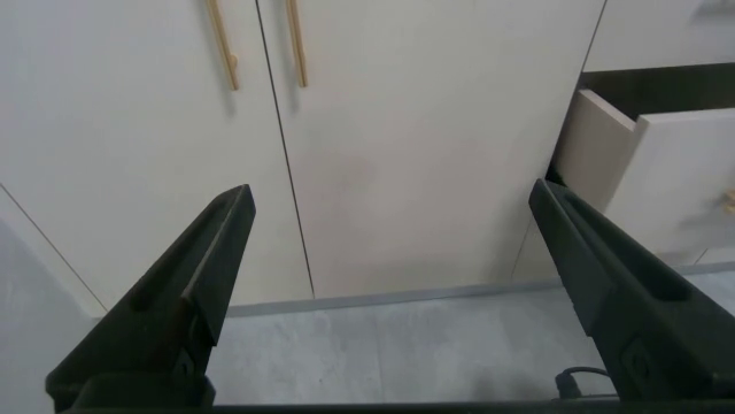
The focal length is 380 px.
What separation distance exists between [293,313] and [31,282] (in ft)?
1.438

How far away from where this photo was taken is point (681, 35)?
0.457 meters

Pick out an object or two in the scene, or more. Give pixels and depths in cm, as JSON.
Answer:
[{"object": "cabinet doors", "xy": [287, 137], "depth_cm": 47.6}]

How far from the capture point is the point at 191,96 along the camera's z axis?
16.72 inches

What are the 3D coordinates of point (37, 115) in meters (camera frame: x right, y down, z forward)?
(-0.370, -0.107, 0.418)

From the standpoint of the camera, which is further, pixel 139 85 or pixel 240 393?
pixel 240 393

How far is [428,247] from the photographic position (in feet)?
2.135

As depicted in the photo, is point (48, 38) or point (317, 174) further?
point (317, 174)

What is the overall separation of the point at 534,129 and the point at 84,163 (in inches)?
23.38

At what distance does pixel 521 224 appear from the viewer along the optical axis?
0.646 m

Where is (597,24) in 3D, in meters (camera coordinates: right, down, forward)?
(0.275, -0.220, 0.436)

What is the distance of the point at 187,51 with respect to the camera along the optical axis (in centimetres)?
39.3

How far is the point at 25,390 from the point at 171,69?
0.534m

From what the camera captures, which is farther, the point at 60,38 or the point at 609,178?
the point at 609,178

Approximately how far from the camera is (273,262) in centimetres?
62.5

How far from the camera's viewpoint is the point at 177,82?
0.413m

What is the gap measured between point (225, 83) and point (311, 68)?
3.89 inches

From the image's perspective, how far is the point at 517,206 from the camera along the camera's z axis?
61.5 cm
